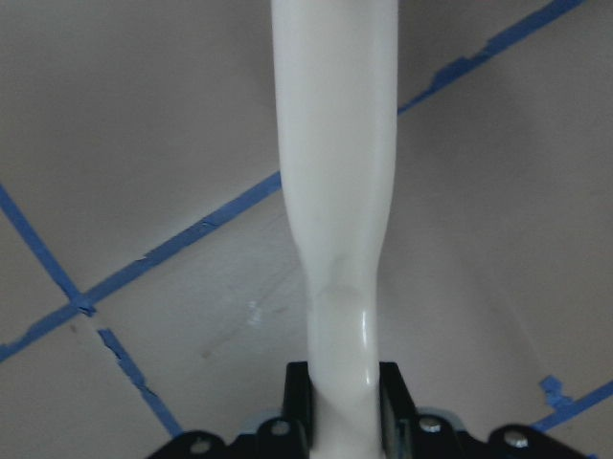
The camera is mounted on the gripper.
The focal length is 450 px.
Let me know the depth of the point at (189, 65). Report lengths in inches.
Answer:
The depth is 10.7 in.
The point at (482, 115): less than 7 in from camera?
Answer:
no
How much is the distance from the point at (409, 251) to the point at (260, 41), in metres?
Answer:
About 0.161 m.
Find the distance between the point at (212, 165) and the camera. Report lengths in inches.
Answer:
The camera is 11.0 in from the point at (212, 165).
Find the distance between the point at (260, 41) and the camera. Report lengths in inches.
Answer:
The depth is 10.6 in.
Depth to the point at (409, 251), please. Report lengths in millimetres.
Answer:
It's roughly 290 mm from the lens.
